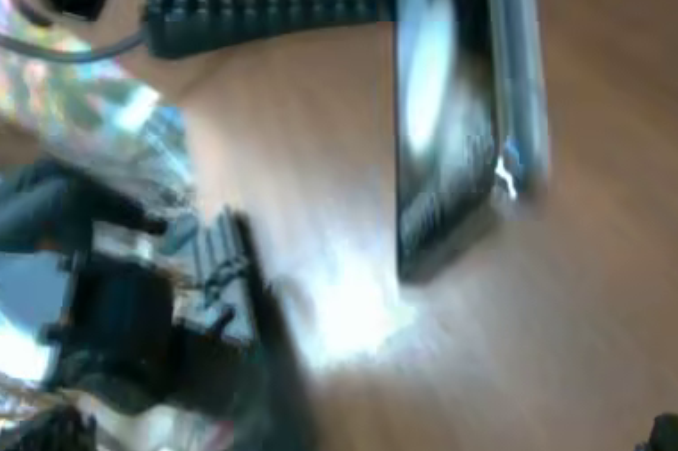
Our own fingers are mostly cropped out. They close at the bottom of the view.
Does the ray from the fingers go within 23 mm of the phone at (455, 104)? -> No
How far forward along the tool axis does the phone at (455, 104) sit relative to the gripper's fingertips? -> I'd say 47 mm.
